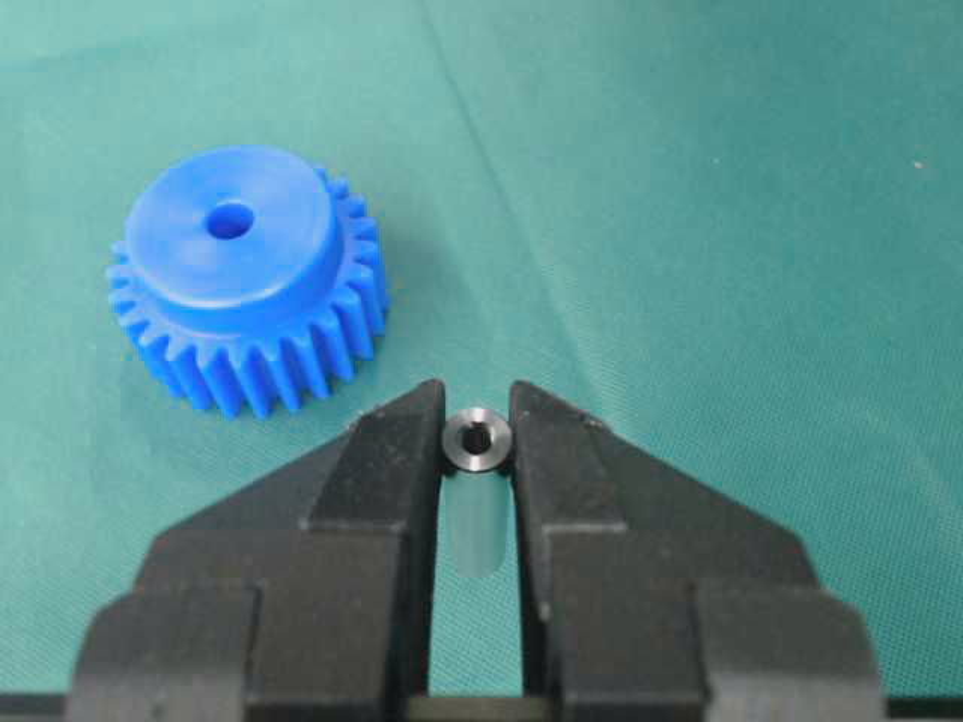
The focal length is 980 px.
How wide does the medium gear near (243, 279) measure? Tell me briefly.
=> In reality, the medium gear near (243, 279) is 77 millimeters wide.
Distance of the medium gear near (243, 279) relative to the shaft near (476, 439)? Use a full sentence.
=> A straight line from the shaft near (476, 439) to the medium gear near (243, 279) would be 132 millimeters long.
Which object, the shaft near (476, 439) or the medium gear near (243, 279), has more distance to the camera? Use a full sentence.
=> Between the shaft near (476, 439) and the medium gear near (243, 279), the object deeper in the scene is the medium gear.
